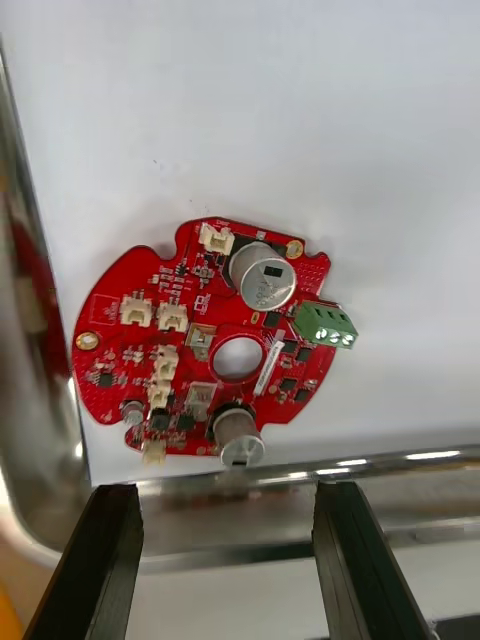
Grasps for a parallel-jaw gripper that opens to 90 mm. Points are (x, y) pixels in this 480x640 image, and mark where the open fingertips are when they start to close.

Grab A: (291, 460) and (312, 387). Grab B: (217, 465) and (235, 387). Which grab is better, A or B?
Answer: B

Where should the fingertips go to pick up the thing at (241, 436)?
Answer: [[183, 447], [281, 410]]

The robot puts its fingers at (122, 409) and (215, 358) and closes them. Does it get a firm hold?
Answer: Yes

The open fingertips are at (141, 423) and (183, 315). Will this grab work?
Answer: No

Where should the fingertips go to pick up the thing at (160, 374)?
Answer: [[115, 367], [202, 377]]

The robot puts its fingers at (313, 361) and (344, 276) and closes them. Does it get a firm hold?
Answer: Yes

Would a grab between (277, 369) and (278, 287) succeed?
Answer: No

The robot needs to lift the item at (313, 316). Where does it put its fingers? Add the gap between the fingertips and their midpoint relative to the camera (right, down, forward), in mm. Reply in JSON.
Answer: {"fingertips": [[306, 360], [335, 275]], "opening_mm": 32, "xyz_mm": [30, 3, 132]}

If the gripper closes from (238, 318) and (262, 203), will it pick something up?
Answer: Yes

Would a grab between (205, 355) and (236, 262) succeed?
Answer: No

